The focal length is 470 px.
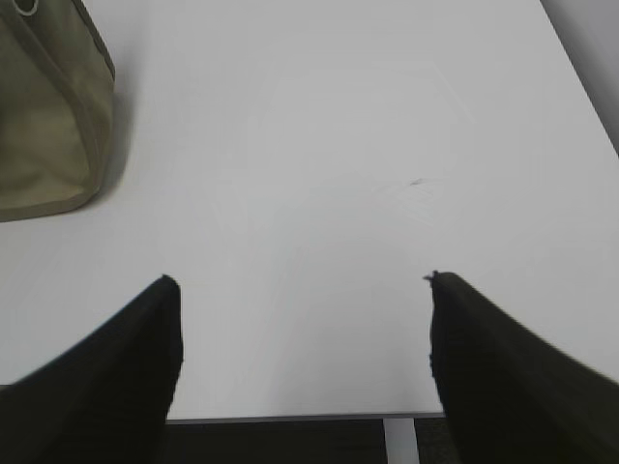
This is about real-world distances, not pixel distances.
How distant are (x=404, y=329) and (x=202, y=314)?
141mm

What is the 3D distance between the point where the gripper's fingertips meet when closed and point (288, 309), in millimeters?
217

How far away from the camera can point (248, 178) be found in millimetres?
398

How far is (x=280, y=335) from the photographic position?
323 mm

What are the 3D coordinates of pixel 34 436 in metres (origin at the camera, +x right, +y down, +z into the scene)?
(-0.035, 0.028, 0.061)

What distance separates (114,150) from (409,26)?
0.32 meters

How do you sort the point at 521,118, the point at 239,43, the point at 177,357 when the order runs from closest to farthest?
1. the point at 177,357
2. the point at 521,118
3. the point at 239,43

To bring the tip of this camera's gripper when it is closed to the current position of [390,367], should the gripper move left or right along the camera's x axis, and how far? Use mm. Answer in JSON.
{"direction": "right", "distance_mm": 52}

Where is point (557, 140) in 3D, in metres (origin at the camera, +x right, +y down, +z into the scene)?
(0.210, -0.063, 0.408)

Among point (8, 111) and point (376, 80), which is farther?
point (376, 80)

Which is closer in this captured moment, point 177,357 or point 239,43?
point 177,357

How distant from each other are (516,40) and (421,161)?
193mm

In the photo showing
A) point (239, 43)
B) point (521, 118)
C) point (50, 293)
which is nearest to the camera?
point (50, 293)

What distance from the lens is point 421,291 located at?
13.24 inches

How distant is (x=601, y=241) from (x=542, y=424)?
33.7 cm

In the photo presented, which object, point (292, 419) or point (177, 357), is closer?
point (177, 357)

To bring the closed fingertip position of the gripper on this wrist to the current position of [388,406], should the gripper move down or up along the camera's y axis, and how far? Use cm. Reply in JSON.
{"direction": "down", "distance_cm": 9.4}

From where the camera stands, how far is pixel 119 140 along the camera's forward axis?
427mm

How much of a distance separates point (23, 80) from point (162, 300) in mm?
289

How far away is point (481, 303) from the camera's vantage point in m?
0.10

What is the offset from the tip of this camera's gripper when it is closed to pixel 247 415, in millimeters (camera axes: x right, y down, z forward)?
(-39, 100, 177)

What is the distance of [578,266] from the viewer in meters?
0.34

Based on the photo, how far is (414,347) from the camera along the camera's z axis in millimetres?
315

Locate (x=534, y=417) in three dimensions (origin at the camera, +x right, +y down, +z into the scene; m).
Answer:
(0.033, 0.030, 0.070)

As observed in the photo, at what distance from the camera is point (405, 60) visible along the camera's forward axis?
472mm

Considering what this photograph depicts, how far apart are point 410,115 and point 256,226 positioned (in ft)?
0.58

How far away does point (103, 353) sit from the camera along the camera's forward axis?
0.276ft
